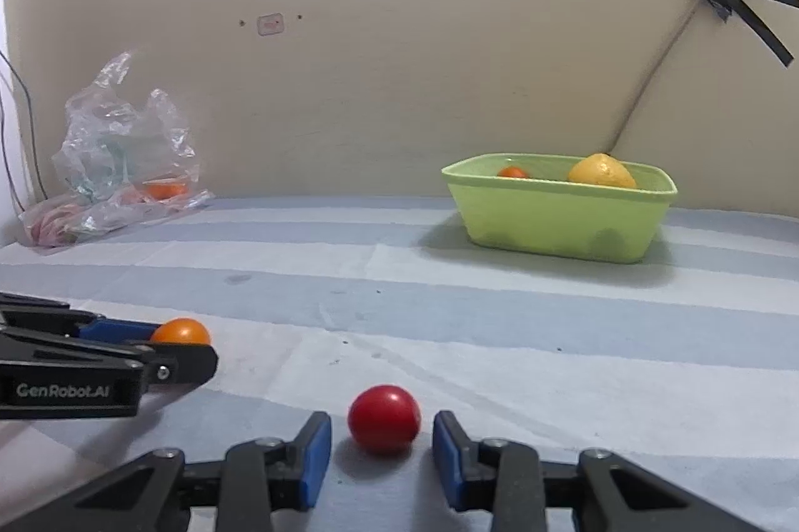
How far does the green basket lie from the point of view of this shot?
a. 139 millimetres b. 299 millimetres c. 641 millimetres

b

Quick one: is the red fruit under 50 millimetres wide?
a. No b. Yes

b

